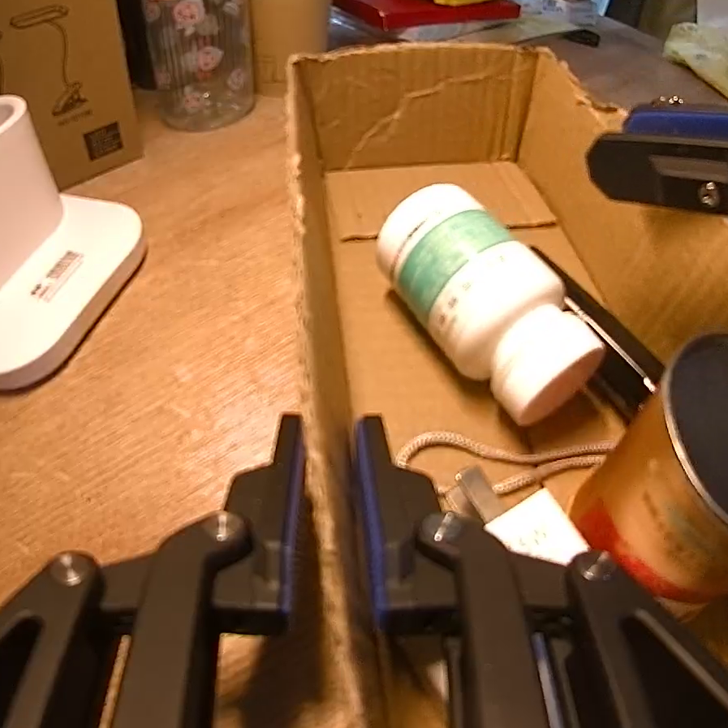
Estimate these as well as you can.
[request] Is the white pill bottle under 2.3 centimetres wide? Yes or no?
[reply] No
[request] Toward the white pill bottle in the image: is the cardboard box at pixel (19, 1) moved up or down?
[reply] Down
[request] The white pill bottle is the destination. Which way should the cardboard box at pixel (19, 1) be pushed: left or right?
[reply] Right
